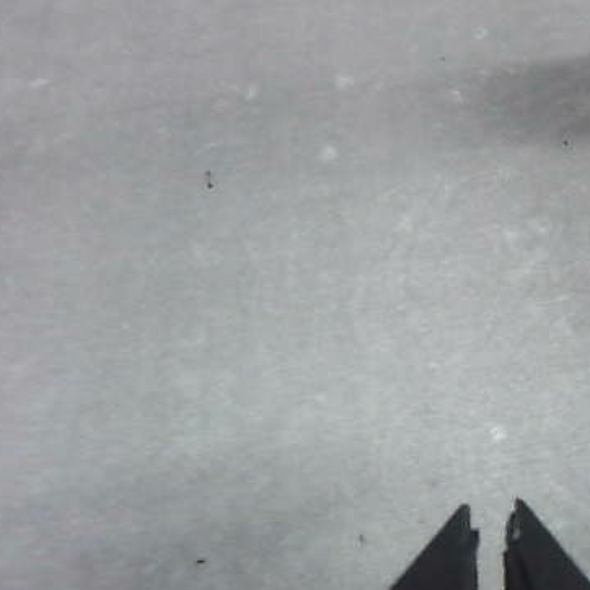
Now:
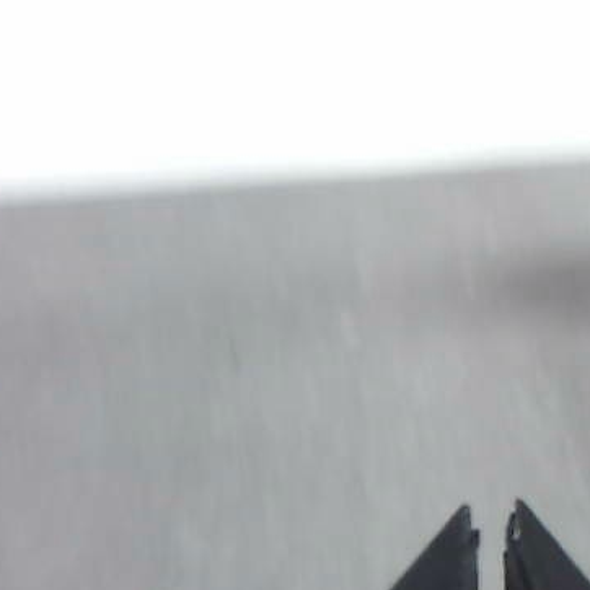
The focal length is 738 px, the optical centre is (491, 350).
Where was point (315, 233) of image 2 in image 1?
[285, 28]
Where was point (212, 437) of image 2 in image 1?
[201, 273]
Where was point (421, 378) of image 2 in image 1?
[408, 208]
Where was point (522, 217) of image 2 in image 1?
[514, 6]
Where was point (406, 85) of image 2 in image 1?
out of view
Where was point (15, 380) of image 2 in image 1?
out of view
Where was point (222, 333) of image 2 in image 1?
[197, 154]
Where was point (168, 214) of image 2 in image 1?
[120, 3]
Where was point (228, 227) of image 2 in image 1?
[189, 20]
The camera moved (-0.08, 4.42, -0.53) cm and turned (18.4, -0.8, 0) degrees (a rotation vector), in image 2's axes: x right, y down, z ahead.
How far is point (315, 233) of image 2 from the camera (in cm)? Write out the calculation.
Match in image 1: (285, 28)
Lens distortion: small
Without the rotation = (285, 28) rotated by (-18.4, 0.8, 0) degrees = (312, 284)
Disparity in y = 284 − 233 = 51 px
Pixels from centre = 284 − 350 = -66 px
Depth = (focal length × move down − pixels from centre × move ahead) / disparity = (738 × 4.42 − (-66) × (-0.53)) / 51 = (3261.96 − 34.98) / 51 = 3226.98 / 51 = 63.3 cm
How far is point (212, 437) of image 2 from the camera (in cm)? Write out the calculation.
Match in image 1: (201, 273)
Lens distortion: small
Without the rotation = (201, 273) rotated by (-18.4, 0.8, 0) degrees = (208, 513)
Disparity in y = 513 − 437 = 76 px
Pixels from centre = 513 − 350 = 163 px
Depth = (focal length × move down − pixels from centre × move ahead) / disparity = (738 × 4.42 − 163 × (-0.53)) / 76 = (3261.96 − (-86.39)) / 76 = 3348.35 / 76 = 44.1 cm
